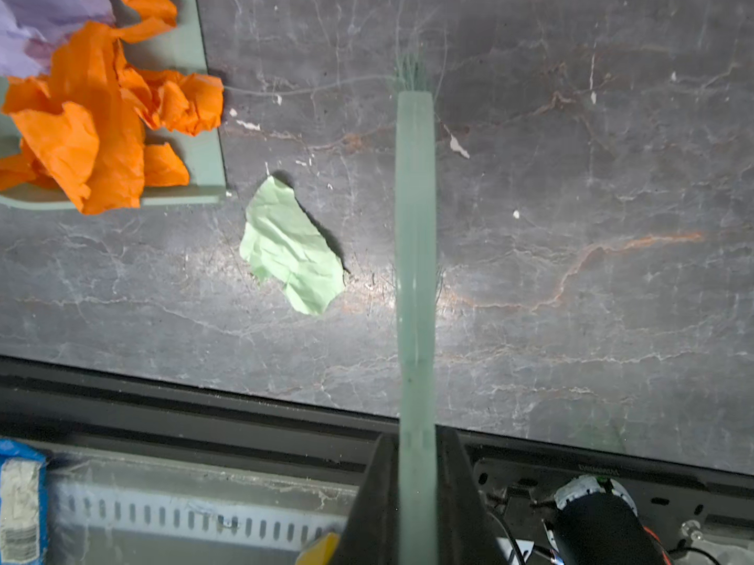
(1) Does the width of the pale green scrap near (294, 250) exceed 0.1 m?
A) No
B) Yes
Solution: A
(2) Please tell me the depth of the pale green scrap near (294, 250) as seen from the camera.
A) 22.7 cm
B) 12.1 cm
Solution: A
